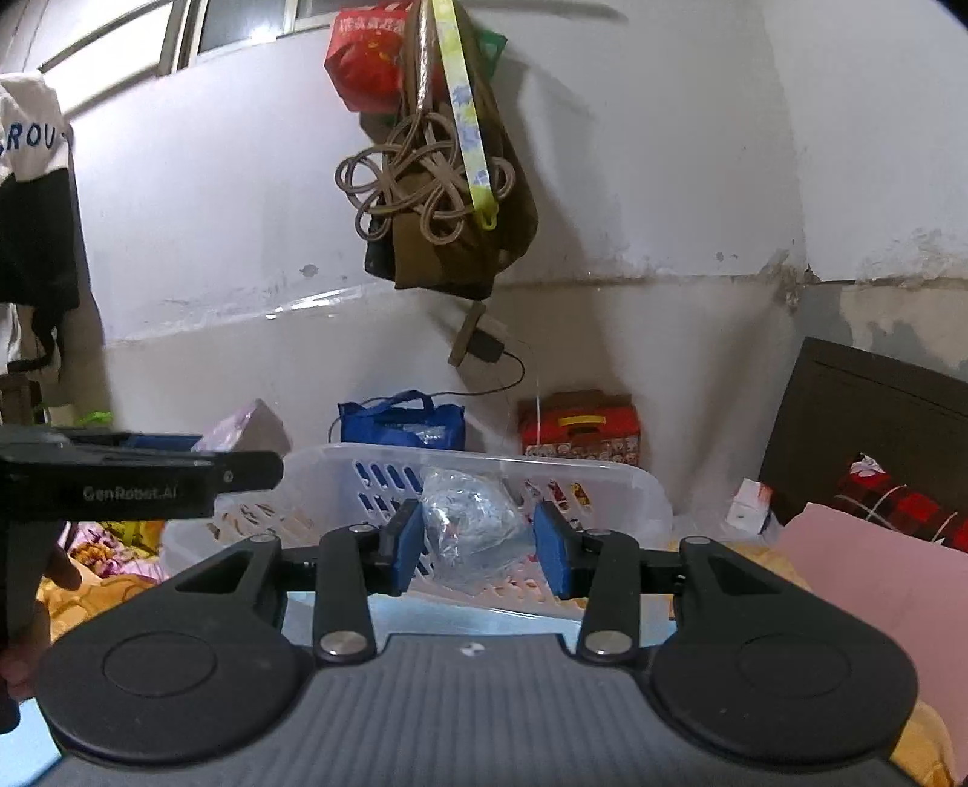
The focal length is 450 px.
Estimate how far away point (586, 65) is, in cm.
78.8
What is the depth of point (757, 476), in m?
1.054
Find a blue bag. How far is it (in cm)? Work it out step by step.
Position in the image: (381, 424)
Edge pixels: (339, 412), (465, 422)
Size in the image = sqrt((465 - 339)^2 + (422 - 412)^2) = 126 px
Physical size: about 25.6 cm
Depth = focal length * physical size / size in the image = 450 * 25.6 / 126 = 91.4 cm
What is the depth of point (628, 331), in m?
0.942
